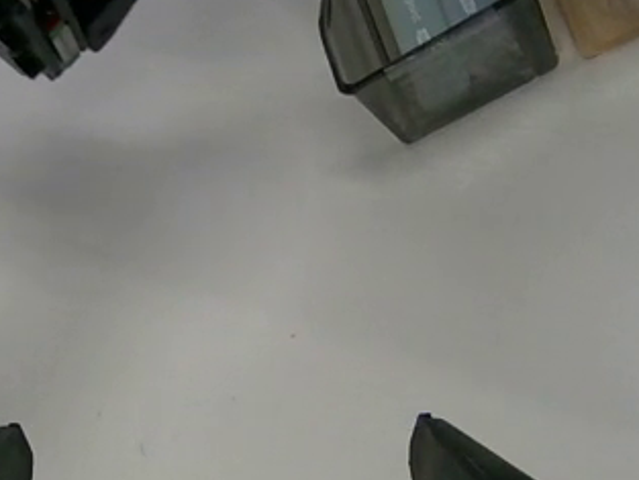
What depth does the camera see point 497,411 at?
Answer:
12.7 inches.
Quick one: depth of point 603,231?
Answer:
12.9 inches.
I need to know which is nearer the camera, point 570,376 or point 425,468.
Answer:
Point 425,468.
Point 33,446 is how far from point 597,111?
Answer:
12.9 inches.
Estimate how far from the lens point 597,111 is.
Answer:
13.5 inches.
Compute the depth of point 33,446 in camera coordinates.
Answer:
16.8 inches.
